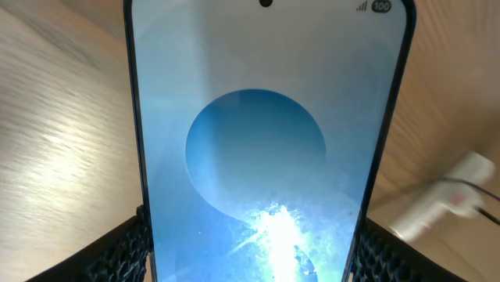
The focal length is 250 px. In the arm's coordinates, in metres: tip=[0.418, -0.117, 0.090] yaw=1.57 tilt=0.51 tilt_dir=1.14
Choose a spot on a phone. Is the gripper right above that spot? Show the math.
Phone: pixel (266, 75)
Where the gripper would land: (249, 231)
Gap right in the picture ≈ 0.010 m
Gap up in the picture ≈ 0.057 m
Picture right, in the arm's axes = (cos(yaw), sin(yaw)) = (cos(1.57), sin(1.57)) = (0.001, 1.000)
Picture up, in the arm's axes = (-sin(yaw), cos(yaw)) = (-1.000, 0.001)
Move = gap right × picture right + gap up × picture up = 0.010 × (0.001, 1.000) + 0.057 × (-1.000, 0.001) = (-0.057, 0.010) m
Target = tip + move = (0.418, -0.117) + (-0.057, 0.010) = (0.361, -0.107) m
Distance to move = √((-0.057)² + 0.010²) = 0.058 m
Lined up (within 0.02 m)? 0.058 ≥ 0.02, so no
